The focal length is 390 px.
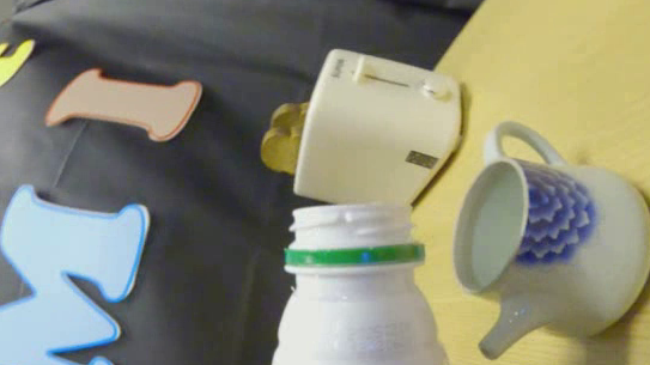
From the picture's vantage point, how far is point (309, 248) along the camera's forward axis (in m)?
0.098

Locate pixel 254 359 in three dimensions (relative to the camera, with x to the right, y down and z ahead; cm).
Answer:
(-10.5, 27.5, 47.4)

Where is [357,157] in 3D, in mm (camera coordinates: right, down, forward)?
(34, -31, 411)

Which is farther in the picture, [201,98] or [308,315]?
[201,98]

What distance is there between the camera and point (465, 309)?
24.5 centimetres

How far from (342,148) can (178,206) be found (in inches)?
11.74

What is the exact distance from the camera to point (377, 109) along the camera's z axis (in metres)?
0.368

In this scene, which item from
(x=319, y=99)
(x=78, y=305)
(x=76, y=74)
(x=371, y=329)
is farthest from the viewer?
(x=76, y=74)

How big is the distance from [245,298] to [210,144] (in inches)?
11.09

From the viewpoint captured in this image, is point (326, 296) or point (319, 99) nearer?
point (326, 296)

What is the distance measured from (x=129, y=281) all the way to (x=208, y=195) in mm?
190

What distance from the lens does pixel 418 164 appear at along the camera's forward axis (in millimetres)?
400

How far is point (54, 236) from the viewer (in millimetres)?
503

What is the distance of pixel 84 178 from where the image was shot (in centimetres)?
55.6

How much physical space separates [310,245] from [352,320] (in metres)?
0.024

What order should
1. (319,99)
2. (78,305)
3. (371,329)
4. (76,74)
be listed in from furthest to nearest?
(76,74) → (78,305) → (319,99) → (371,329)

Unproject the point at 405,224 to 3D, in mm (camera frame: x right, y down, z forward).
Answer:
(22, 13, 101)

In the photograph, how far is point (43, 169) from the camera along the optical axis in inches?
21.84

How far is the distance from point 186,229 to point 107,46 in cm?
42.2

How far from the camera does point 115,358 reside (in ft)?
1.437

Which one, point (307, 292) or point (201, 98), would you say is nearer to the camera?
point (307, 292)

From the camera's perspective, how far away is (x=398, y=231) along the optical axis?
0.099 m

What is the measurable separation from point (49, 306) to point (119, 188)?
0.240m
